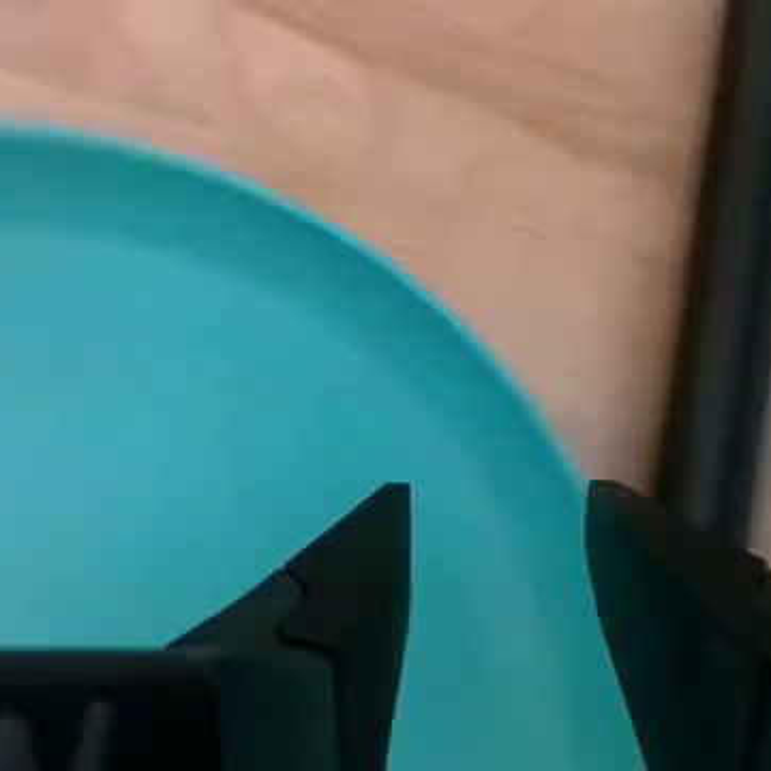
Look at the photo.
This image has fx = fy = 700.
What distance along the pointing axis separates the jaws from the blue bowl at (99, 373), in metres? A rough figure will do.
Approx. 0.05 m.
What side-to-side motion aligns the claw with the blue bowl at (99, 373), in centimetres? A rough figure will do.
9 cm to the left.
